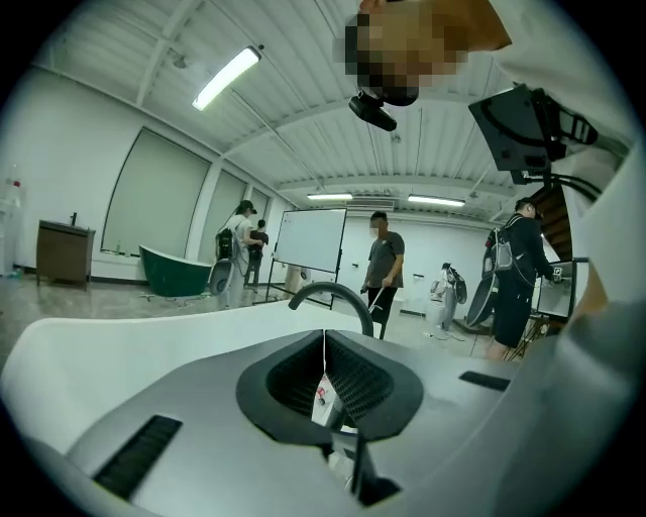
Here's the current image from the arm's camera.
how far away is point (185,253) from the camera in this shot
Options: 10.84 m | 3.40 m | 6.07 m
3.40 m
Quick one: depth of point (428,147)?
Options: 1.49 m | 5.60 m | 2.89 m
2.89 m
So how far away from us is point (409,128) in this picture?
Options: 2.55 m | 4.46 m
2.55 m
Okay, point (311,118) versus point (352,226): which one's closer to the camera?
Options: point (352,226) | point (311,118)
point (311,118)
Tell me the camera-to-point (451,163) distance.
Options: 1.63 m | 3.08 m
3.08 m
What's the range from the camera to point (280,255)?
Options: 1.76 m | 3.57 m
3.57 m
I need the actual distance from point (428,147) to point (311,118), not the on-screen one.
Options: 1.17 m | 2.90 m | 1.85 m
2.90 m
